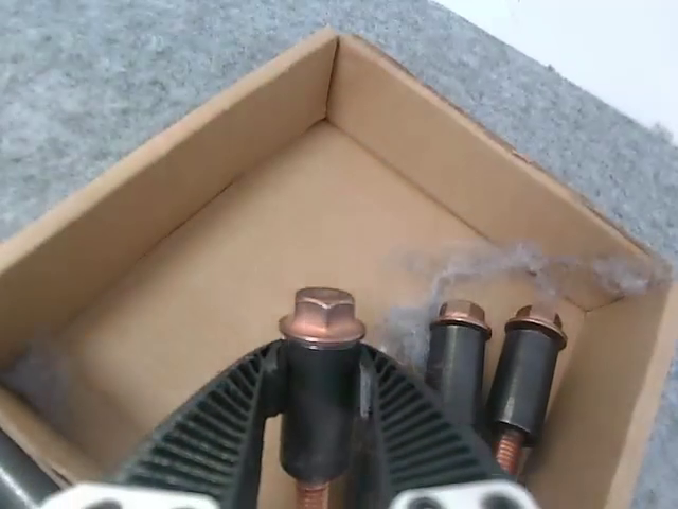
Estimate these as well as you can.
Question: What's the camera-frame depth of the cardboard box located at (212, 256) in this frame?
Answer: 169 mm

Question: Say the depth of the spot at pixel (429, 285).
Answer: 183 mm

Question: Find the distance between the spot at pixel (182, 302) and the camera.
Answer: 159 mm

